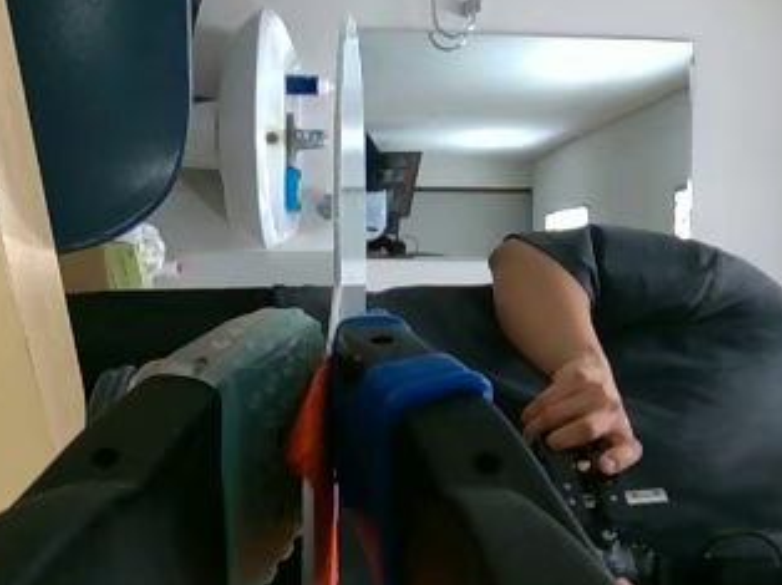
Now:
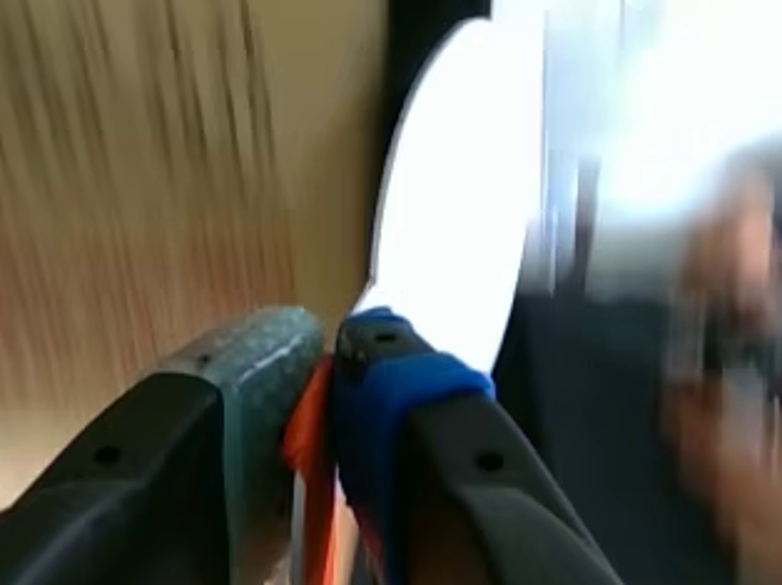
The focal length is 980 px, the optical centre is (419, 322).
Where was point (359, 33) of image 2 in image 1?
out of view
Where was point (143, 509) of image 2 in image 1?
on the gripper
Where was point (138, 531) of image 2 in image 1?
on the gripper
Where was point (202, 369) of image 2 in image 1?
on the gripper
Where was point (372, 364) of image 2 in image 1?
on the gripper
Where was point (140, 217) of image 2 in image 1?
out of view
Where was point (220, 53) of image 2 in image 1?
out of view
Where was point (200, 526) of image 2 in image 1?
on the gripper
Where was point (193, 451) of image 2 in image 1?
on the gripper
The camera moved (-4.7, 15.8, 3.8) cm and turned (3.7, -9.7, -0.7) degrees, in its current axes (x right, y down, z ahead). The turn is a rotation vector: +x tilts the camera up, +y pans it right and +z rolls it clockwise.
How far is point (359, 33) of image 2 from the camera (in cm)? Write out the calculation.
In image 1: out of view, so can't triangulate
Depth by eye ≈ 12.7 cm
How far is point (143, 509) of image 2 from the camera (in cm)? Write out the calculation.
In image 1: it moves with the camera, so can't triangulate
Depth by eye ≈ 7.6 cm
